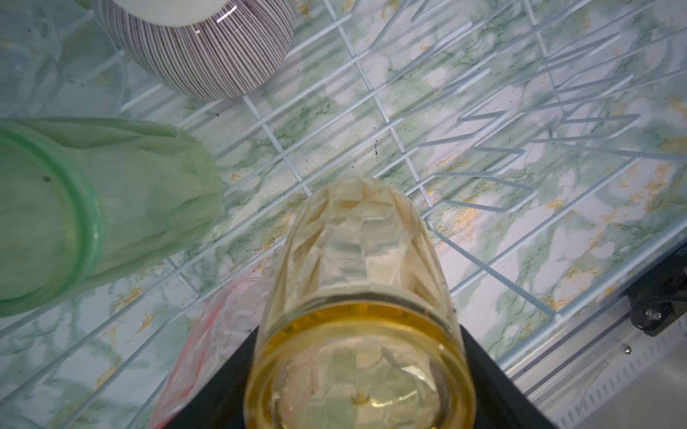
| distance from camera to the spot at column 606, row 367 (centimeters) | 29.9 |
| the spot at column 414, row 370 camera depth (centimeters) | 5.9 |
| farther target (the spot at column 305, row 143, the spot at column 577, row 177) | spot at column 577, row 177 |
